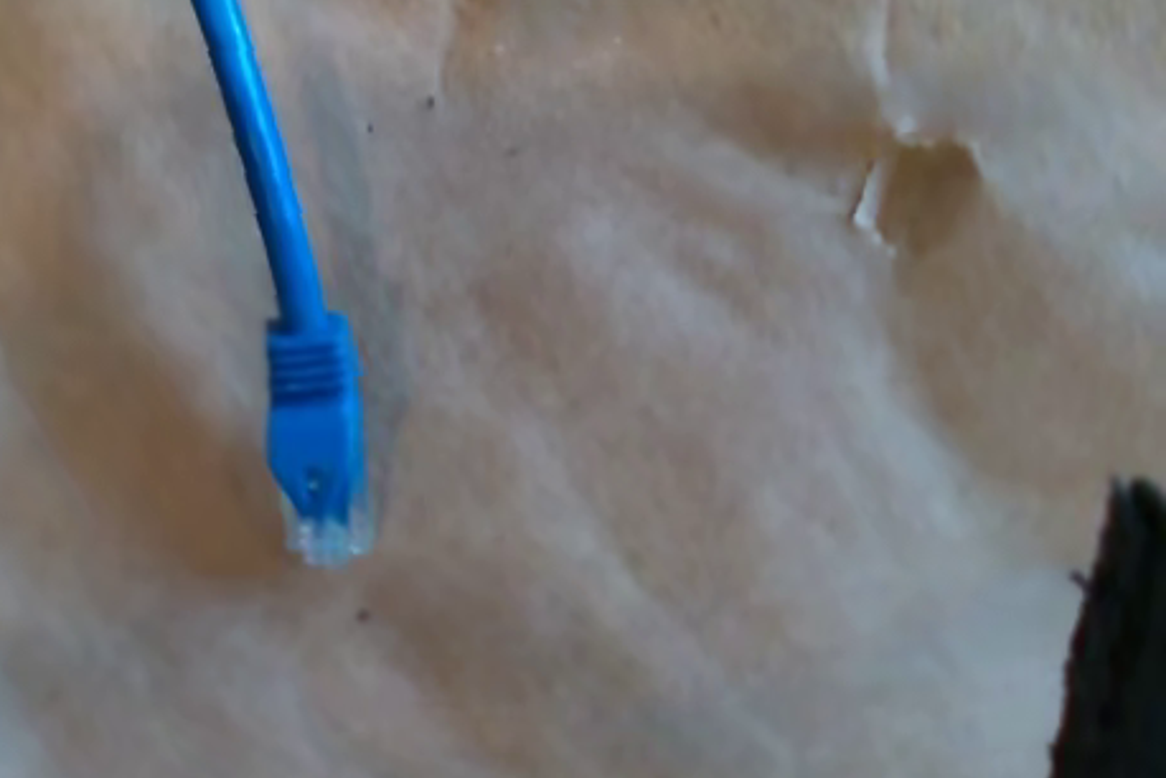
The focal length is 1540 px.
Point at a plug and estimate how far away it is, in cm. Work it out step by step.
Pixel: (316, 408)
Opposite edges: (267, 445), (361, 437)
Apparent size = sqrt((361 - 267)**2 + (445 - 437)**2) = 94 px
True size ~ 1.3 cm
Depth = focal length * true size / apparent size = 1540 * 1.3 / 94 = 21.3 cm
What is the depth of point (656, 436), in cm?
22.2
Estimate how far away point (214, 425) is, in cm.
22.8
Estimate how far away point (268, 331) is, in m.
0.211
